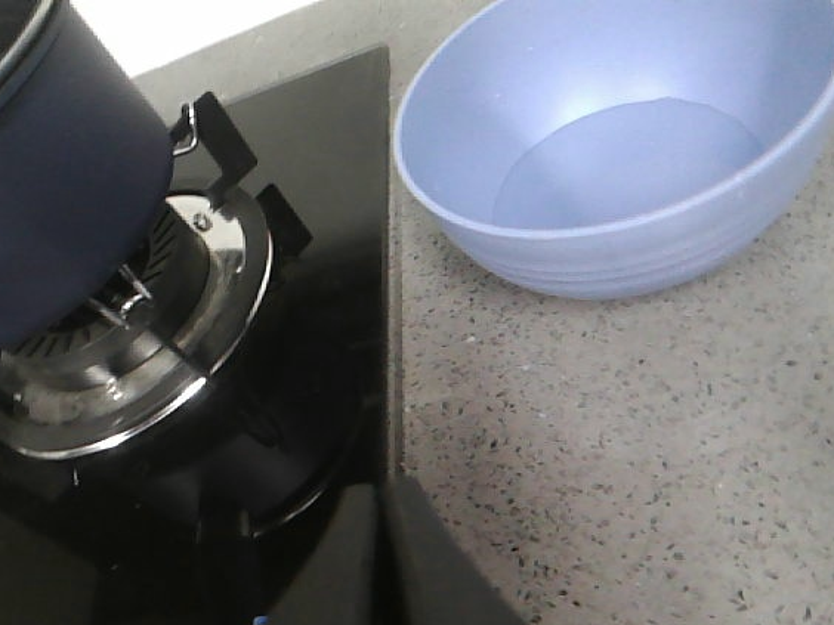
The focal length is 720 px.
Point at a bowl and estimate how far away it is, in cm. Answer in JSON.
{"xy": [601, 148], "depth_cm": 31.7}
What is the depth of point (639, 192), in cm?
29.6
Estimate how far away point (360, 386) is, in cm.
30.1
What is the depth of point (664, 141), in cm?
30.4
